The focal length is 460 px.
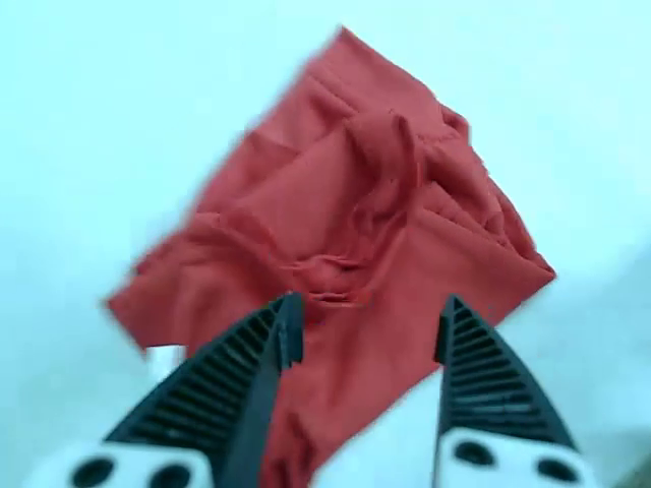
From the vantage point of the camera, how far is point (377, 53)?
8.64 inches

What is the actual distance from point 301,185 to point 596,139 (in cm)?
14.3

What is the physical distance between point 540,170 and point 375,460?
0.17m

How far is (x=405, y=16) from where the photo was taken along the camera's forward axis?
21.7cm

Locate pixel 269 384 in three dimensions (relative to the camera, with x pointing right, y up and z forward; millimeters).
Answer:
(-13, -33, 107)

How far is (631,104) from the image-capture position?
21.8 centimetres

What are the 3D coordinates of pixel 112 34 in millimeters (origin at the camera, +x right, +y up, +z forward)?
(-103, 102, 223)

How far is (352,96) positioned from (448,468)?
184 mm

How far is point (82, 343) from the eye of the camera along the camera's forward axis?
24.1 cm

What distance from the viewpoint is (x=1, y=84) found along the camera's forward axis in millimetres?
229

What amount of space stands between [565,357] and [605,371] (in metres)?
0.02

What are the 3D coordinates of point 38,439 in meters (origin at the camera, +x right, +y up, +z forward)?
(-0.154, -0.105, 0.247)

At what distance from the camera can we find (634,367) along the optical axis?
23.1 centimetres

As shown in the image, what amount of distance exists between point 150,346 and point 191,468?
7.12 inches

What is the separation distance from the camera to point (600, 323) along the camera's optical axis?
23.0 cm

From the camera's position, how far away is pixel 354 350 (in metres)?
0.23

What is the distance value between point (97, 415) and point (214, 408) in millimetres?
194

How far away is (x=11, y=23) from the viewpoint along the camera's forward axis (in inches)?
8.87
